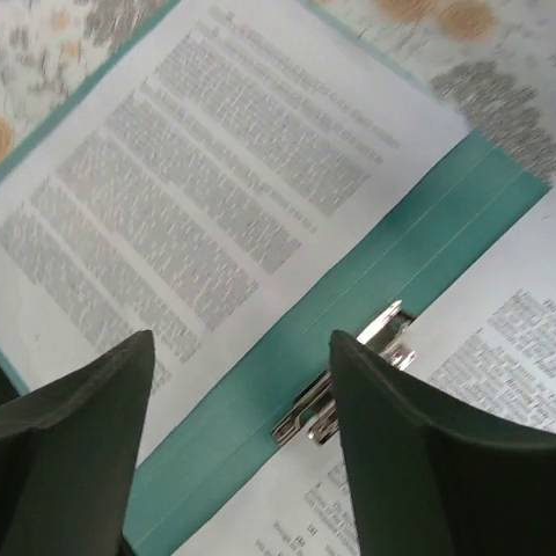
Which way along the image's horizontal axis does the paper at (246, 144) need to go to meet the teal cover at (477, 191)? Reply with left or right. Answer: Right
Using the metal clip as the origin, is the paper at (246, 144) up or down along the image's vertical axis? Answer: Up
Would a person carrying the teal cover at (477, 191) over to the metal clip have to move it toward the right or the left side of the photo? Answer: Left
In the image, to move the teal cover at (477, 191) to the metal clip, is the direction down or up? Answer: Down
